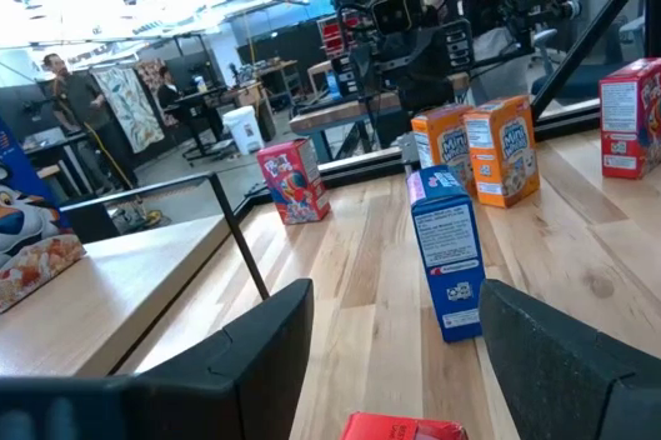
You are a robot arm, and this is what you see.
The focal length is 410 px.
With respect to the gripper tips, the lateral displacement of the red cereal box near (375, 431) is 7 mm to the left.
With respect to the gripper tips, the lateral displacement of the orange cereal box near (500, 129) is 147 mm to the right.
With respect to the gripper tips, the lateral displacement of the blue box near (444, 220) is 44 mm to the right.
The forward distance from the fingertips along the gripper's axis to the blue box near (444, 220) is 168 mm.
The along-axis distance from the fingertips to the orange cereal box near (500, 129) works out to 387 mm.
